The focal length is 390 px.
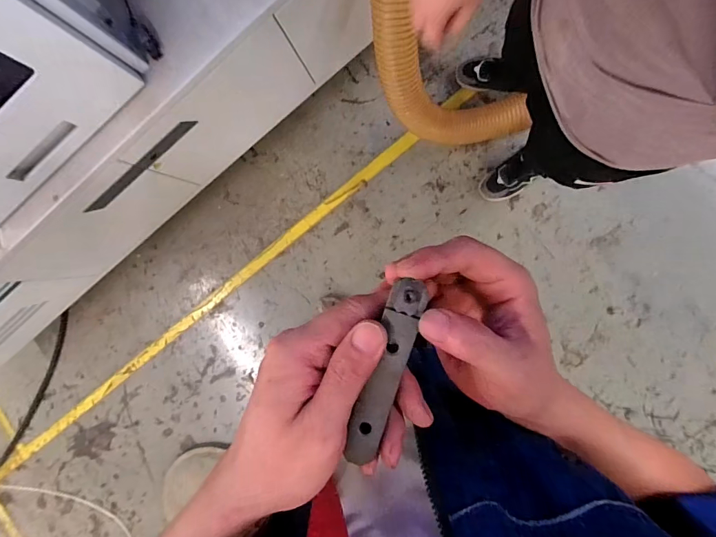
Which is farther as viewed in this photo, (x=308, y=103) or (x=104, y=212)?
(x=308, y=103)

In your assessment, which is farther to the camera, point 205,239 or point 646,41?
point 205,239

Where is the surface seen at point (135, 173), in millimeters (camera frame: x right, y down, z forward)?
(-596, -253, 1036)

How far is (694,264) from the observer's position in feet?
4.153

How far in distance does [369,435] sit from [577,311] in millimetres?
1328

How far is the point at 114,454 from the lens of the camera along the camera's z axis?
5.268ft

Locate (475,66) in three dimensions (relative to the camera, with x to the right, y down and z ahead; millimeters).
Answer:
(389, -670, 1284)

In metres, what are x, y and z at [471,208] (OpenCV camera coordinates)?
(0.401, -0.212, 1.362)

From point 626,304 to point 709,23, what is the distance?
122.2cm

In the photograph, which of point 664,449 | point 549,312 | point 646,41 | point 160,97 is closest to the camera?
point 664,449

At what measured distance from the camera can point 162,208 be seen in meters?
1.380

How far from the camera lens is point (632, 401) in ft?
4.320

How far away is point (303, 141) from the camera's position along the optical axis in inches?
56.60

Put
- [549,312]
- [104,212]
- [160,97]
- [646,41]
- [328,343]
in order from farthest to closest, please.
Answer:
1. [549,312]
2. [104,212]
3. [160,97]
4. [646,41]
5. [328,343]

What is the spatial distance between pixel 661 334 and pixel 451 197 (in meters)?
0.839

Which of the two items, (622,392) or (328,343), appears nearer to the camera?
(328,343)

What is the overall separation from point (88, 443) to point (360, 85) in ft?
5.875

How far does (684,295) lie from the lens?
1.282 m

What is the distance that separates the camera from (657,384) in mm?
1304

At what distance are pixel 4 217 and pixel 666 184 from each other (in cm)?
189.7

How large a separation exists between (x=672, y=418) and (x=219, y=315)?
1.649m

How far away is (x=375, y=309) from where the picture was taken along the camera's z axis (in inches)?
8.43

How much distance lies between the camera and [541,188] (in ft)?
4.305
